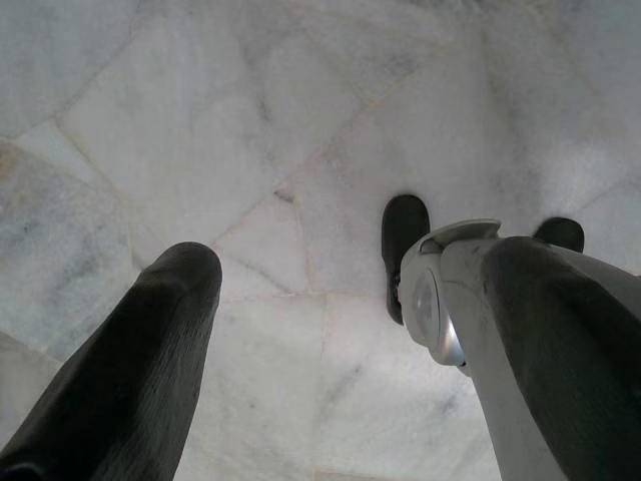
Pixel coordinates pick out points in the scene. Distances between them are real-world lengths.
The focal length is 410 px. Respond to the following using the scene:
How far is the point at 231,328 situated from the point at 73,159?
13.91 inches

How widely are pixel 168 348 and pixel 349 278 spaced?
0.539m

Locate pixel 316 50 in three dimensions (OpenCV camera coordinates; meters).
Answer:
(-0.011, -0.260, 0.559)

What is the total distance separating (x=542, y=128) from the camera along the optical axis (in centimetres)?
54.9

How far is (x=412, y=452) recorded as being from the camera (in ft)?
2.079

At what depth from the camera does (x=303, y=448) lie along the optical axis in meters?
0.651

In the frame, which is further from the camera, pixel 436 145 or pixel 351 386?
pixel 351 386

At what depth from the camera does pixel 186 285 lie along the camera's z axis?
7.9cm

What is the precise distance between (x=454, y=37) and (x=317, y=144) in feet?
0.752

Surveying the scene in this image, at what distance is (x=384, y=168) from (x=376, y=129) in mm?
55

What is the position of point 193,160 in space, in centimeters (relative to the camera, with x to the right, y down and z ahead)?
(-19.3, -11.7, 60.1)

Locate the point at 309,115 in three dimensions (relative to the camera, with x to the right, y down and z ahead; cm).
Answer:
(-2.1, -17.5, 57.4)

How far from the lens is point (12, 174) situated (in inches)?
24.81

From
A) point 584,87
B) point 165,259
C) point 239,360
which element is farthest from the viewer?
point 239,360

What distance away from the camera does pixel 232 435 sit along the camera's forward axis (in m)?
0.662

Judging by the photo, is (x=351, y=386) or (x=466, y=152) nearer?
(x=466, y=152)

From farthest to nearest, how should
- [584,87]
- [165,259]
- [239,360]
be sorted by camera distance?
[239,360], [584,87], [165,259]

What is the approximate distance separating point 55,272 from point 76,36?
0.359m

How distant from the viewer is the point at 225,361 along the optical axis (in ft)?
2.106

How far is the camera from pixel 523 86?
543 millimetres

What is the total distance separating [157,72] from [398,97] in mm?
346

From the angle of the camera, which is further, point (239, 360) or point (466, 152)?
point (239, 360)

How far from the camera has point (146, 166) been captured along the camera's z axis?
2.000ft
